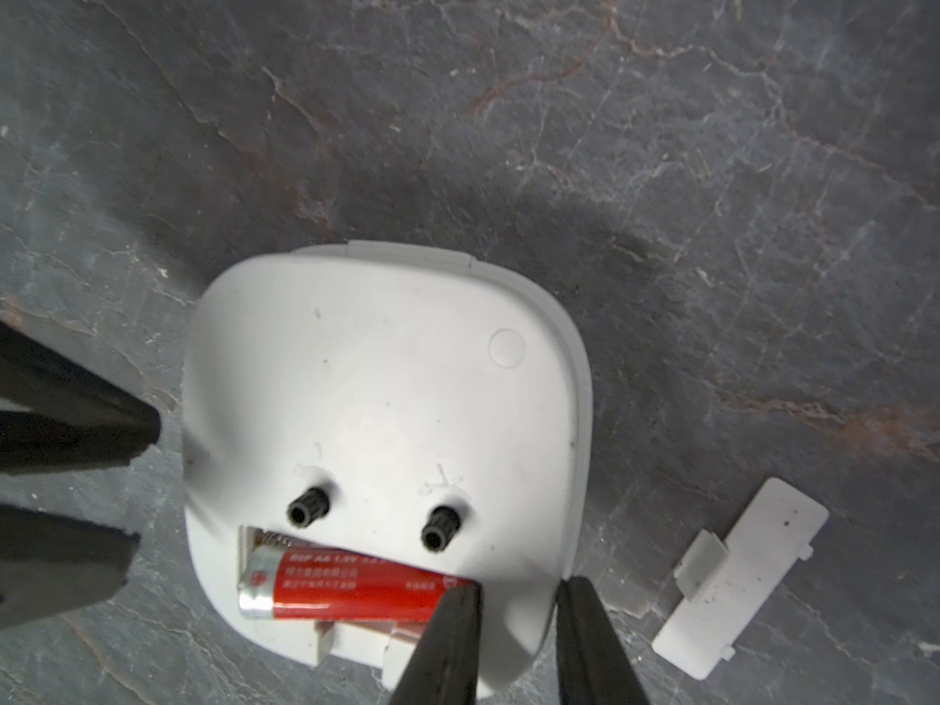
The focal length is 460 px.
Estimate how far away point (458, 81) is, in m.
0.120
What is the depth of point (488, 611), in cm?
9.5
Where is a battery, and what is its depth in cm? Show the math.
Pixel: (298, 583)
Opposite edges: (240, 581), (460, 585)
Size in pixels = sqrt((460 - 240)**2 + (585 - 581)**2) = 220 px
Actual size ~ 4.7 cm
Distance from the camera = focal length * actual size / size in pixels = 460 * 4.7 / 220 = 9.8 cm
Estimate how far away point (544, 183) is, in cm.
11.9
